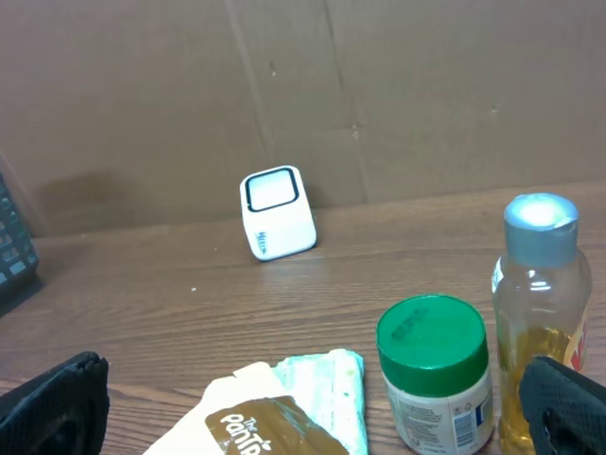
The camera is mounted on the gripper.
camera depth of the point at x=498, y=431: 0.255 m.
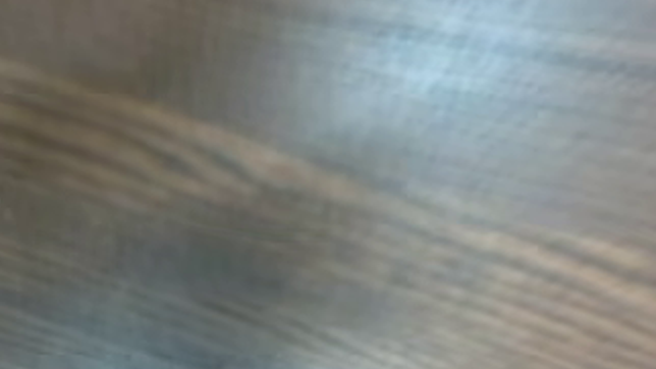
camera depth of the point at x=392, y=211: 0.213 m.
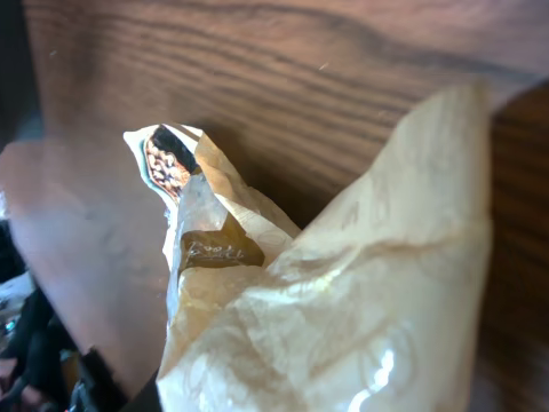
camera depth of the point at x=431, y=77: 0.088 m.
